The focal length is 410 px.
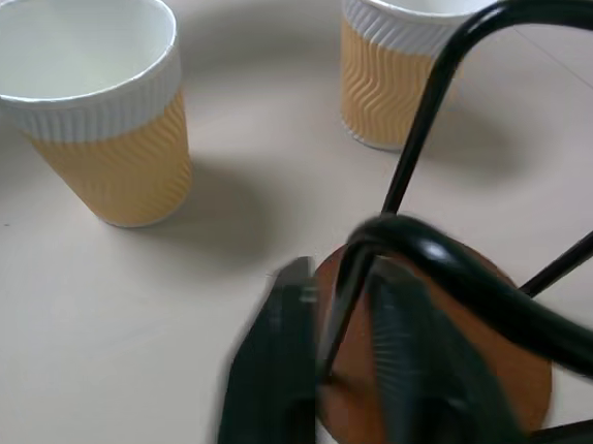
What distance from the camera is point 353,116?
231 millimetres

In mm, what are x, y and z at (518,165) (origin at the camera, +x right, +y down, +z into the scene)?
(127, -32, 234)

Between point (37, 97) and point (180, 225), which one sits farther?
point (180, 225)

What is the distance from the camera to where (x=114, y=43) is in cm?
18.5

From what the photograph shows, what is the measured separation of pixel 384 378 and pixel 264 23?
0.292 m

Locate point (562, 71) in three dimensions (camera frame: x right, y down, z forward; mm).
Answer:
(183, -104, 281)

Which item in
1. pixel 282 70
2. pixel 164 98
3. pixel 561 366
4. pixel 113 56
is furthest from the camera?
pixel 282 70

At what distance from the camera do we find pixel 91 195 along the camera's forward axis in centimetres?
18.5

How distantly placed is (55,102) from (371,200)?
15.0 cm

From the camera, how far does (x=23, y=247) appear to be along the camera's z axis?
0.198 m

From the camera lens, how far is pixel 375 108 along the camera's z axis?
8.56 inches

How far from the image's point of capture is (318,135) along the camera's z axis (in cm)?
24.4

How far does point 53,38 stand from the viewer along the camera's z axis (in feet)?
0.574

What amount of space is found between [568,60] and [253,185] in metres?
0.243

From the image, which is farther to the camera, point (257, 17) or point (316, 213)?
point (257, 17)

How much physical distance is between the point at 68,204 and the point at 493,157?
0.778 ft

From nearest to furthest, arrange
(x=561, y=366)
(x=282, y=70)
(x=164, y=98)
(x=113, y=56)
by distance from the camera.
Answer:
(x=561, y=366)
(x=164, y=98)
(x=113, y=56)
(x=282, y=70)

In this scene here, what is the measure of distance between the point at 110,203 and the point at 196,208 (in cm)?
4.3

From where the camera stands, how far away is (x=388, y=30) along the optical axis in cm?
17.9

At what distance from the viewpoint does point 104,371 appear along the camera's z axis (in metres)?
0.167

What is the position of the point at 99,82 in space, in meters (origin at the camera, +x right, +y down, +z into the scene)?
(-0.095, -0.068, 0.196)

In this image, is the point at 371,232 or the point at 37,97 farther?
the point at 37,97
